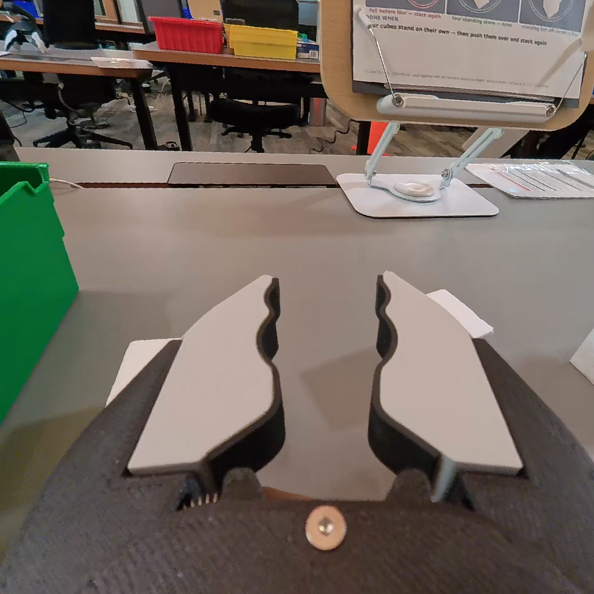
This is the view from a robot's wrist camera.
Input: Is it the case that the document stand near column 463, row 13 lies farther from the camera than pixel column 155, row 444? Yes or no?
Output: yes
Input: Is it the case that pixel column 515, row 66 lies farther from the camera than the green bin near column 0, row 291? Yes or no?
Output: yes
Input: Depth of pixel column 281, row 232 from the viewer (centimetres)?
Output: 40 cm
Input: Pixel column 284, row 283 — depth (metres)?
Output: 0.32 m
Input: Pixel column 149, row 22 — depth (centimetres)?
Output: 205 cm
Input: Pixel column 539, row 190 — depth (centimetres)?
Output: 55 cm
